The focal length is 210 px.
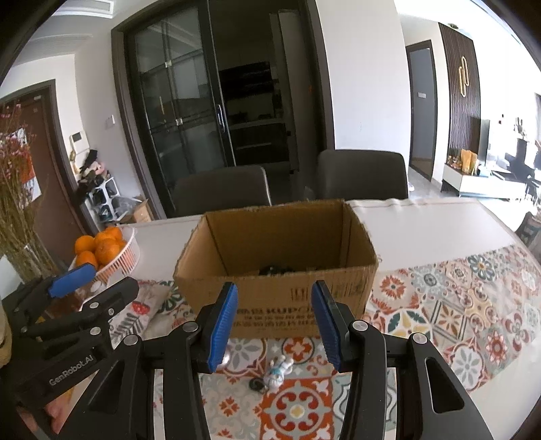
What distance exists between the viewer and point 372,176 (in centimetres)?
72.7

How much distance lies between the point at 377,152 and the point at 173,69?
1.51 meters

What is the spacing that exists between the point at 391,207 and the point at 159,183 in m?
1.77

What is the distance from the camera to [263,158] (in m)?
3.21

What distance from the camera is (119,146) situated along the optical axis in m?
1.30

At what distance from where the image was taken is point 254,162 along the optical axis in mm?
3257

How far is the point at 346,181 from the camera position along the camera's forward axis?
2.475 ft

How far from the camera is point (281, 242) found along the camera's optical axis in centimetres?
36.3

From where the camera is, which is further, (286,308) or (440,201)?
(440,201)

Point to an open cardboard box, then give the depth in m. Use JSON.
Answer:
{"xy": [277, 291], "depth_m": 0.219}

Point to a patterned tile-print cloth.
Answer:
[473,305]

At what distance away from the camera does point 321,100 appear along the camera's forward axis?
1.16 meters

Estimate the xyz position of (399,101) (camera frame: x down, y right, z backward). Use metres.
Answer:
(-0.908, 0.873, -1.031)

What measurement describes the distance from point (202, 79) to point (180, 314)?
4.964 feet

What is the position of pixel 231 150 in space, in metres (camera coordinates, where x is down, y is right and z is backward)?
(-0.613, -0.313, -1.442)

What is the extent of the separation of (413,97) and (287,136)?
2.91 meters

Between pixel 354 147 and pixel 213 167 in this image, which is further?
pixel 213 167

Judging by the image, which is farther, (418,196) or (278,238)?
(418,196)

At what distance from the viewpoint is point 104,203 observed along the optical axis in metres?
1.38
